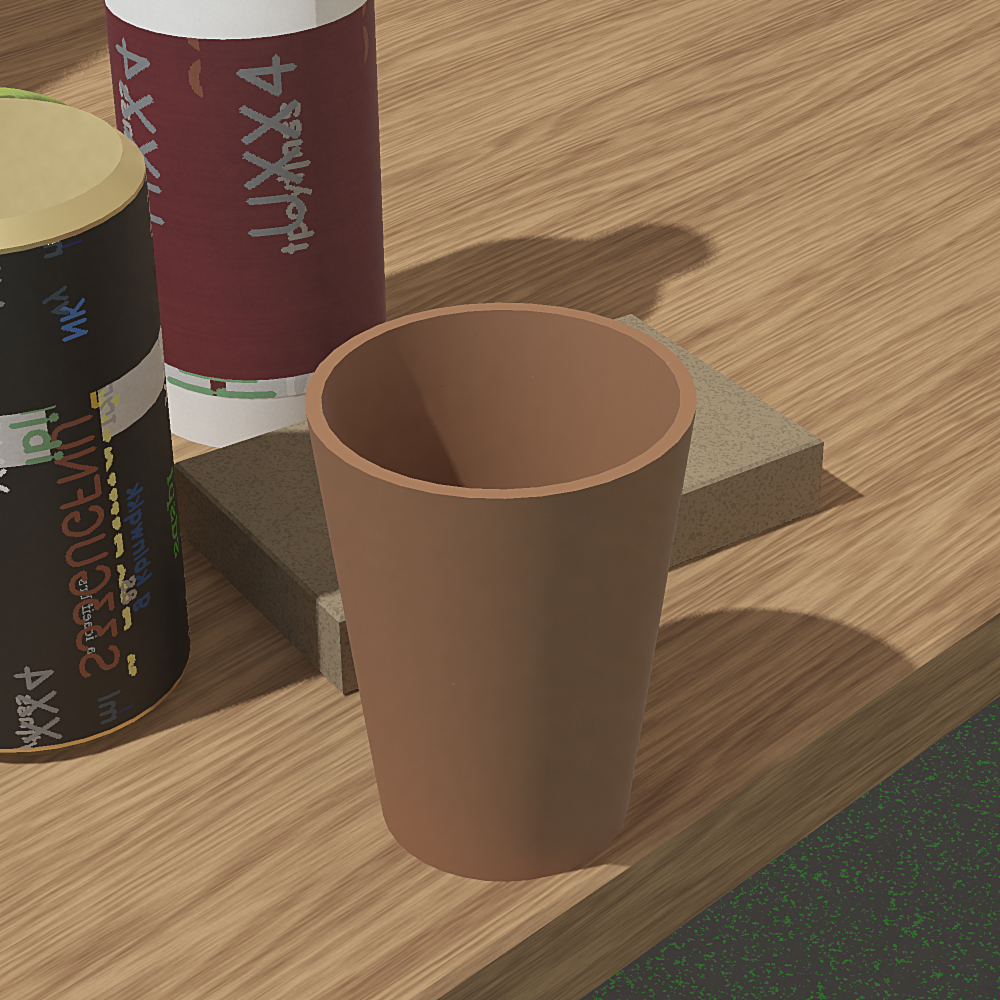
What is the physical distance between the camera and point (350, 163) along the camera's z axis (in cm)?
58.4

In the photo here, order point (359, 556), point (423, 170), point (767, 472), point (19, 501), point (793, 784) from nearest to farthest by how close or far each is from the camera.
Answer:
point (359, 556) < point (19, 501) < point (793, 784) < point (767, 472) < point (423, 170)

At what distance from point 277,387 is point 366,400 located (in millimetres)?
140

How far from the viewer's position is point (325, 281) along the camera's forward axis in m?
0.593

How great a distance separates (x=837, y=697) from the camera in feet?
1.716

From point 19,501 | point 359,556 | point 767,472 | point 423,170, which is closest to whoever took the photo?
point 359,556

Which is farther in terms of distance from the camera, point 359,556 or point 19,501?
point 19,501

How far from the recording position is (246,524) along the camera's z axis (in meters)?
0.545

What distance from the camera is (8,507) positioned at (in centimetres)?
47.2

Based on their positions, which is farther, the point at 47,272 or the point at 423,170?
the point at 423,170

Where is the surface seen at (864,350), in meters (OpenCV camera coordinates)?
(0.097, -0.040, 0.652)

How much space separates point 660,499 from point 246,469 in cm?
15.8

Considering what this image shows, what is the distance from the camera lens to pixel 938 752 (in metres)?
1.985

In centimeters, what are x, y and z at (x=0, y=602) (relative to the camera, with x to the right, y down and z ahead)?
(-9.9, 2.0, 48.3)

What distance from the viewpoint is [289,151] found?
57.1cm

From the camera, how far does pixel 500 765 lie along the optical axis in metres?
0.454

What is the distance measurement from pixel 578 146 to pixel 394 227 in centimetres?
7.9

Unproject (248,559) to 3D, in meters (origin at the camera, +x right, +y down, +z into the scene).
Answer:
(-0.056, 0.013, 0.547)

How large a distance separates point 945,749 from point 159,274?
1.486m

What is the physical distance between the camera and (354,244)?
0.595m

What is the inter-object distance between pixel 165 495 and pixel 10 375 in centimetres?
5.4

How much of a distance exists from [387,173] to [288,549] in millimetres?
240

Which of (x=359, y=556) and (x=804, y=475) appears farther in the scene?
(x=804, y=475)
